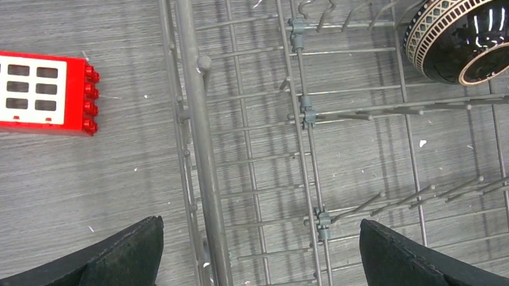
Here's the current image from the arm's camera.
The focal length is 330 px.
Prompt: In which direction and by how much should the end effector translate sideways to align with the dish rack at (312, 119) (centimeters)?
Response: right by 4.8 centimeters

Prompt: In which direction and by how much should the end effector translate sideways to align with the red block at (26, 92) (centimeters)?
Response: left by 19.9 centimeters

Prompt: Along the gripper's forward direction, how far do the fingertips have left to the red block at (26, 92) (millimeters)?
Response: 156 millimeters

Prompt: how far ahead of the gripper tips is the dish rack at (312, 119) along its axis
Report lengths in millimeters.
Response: 172 millimeters

